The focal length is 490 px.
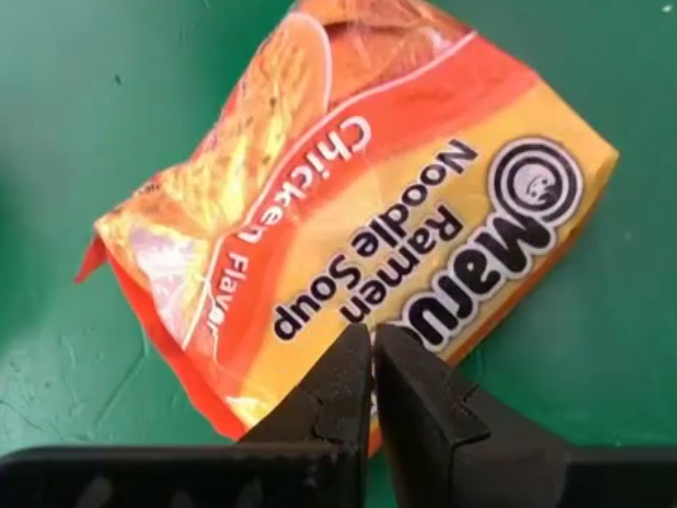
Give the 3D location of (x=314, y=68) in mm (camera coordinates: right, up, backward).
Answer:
(-7, 50, -132)

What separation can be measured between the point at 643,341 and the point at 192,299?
0.391 feet

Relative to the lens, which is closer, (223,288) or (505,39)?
(223,288)

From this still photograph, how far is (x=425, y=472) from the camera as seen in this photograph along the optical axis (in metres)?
0.07

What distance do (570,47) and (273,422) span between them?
0.489ft

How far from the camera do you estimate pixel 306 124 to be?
130 millimetres

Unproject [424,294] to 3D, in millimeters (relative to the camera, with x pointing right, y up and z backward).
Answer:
(21, -10, -120)

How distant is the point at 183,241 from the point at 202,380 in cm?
3.8

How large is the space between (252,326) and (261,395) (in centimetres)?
1.8

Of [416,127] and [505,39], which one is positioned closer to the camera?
[416,127]

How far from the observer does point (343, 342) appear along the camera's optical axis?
9.4 centimetres

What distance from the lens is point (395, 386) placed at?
0.08 meters

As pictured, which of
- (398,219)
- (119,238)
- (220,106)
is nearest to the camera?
(398,219)

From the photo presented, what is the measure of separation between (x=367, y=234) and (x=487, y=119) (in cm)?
4.3

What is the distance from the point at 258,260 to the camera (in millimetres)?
126

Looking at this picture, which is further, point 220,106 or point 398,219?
point 220,106

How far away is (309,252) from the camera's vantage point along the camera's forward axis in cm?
12.3

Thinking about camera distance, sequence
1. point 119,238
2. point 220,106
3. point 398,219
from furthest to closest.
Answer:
point 220,106, point 119,238, point 398,219

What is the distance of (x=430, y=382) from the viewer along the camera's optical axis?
0.08 m

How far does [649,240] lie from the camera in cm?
13.4

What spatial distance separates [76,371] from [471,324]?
14.4 centimetres

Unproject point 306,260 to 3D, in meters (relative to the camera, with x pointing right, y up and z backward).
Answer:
(-0.008, -0.002, -0.123)

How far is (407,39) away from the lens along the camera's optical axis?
0.431ft
